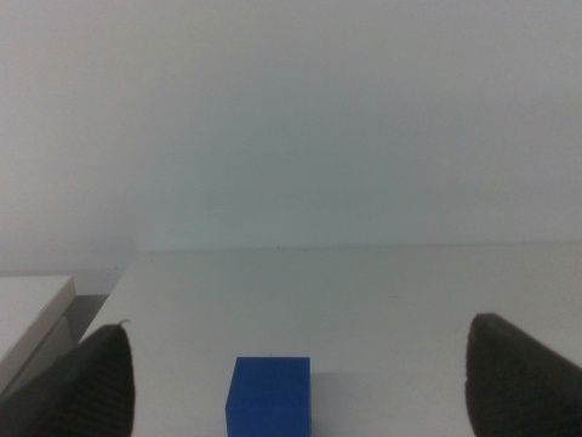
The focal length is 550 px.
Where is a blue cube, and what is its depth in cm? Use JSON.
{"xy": [270, 392], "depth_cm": 34.9}
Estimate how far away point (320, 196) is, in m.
0.64
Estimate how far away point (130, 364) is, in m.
0.12
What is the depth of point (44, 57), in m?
0.59
